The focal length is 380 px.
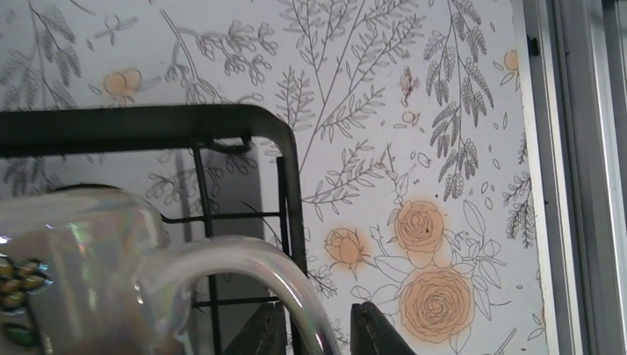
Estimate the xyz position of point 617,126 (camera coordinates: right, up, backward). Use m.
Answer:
(0.169, 0.028, -0.210)

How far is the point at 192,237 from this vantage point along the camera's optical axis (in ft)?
0.590

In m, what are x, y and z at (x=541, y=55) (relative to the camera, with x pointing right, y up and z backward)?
(0.137, 0.073, -0.229)

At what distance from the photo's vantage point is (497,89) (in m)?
0.204

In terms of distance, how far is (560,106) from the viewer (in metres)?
0.226

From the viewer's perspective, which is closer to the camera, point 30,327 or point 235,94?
point 30,327

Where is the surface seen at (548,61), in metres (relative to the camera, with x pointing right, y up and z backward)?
(0.141, 0.070, -0.228)

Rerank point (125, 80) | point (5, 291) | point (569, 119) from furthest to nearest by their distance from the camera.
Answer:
point (569, 119) → point (125, 80) → point (5, 291)

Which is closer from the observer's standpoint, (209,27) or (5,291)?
(5,291)

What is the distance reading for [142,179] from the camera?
0.582ft

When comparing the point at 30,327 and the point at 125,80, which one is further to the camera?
the point at 125,80

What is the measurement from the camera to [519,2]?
212mm

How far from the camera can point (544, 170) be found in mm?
223

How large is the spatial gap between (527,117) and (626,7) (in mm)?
80

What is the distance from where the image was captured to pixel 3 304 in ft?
0.237

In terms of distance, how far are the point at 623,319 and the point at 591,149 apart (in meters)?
0.094

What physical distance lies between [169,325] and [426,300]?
0.449 feet

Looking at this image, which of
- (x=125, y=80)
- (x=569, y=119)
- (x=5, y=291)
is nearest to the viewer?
(x=5, y=291)

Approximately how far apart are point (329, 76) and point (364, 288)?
0.107 meters

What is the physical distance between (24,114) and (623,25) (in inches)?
11.30

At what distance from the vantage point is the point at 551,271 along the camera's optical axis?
0.220m

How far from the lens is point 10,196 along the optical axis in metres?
0.169

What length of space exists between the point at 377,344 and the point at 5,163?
7.33 inches
